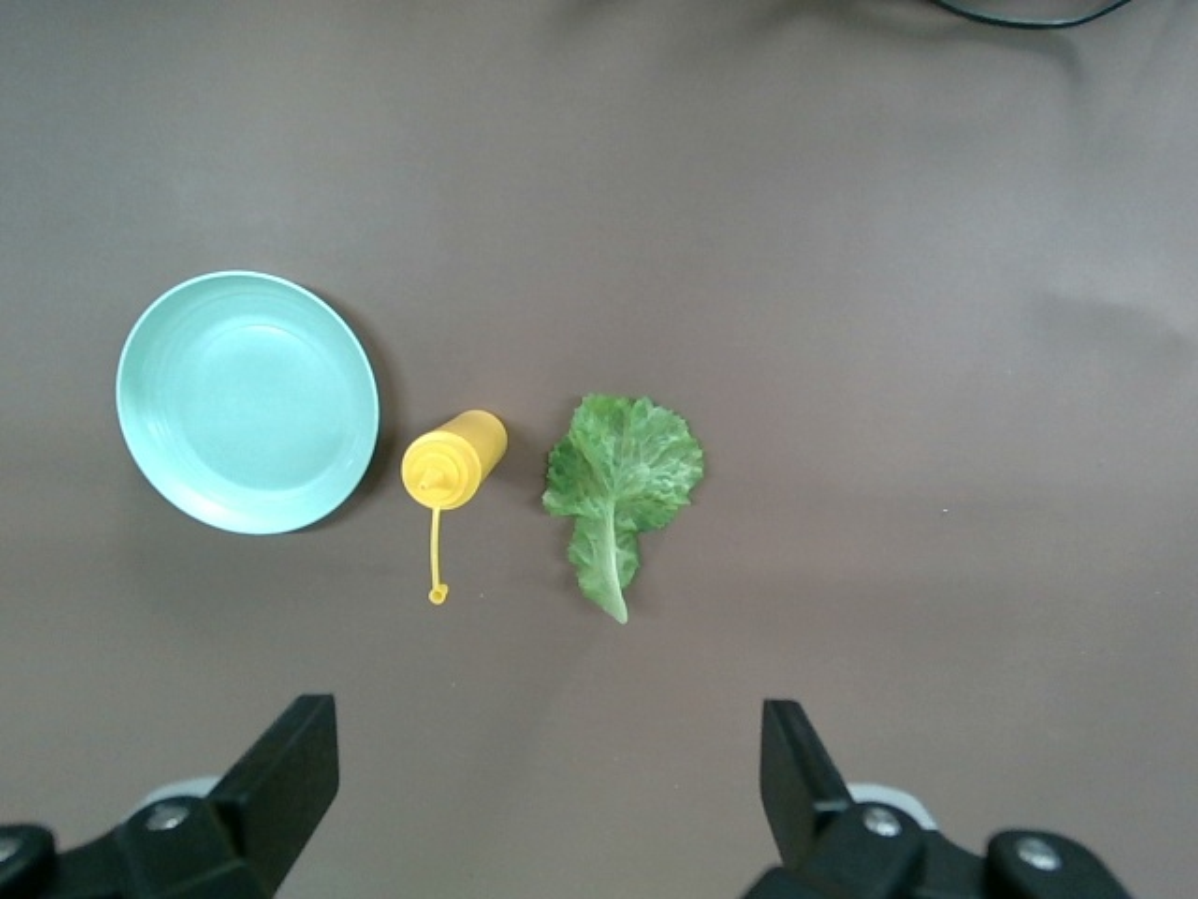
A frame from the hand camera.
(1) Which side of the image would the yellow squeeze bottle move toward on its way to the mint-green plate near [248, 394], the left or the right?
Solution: left
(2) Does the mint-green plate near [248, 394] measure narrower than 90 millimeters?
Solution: no
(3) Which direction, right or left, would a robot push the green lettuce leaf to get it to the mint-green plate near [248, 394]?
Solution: left
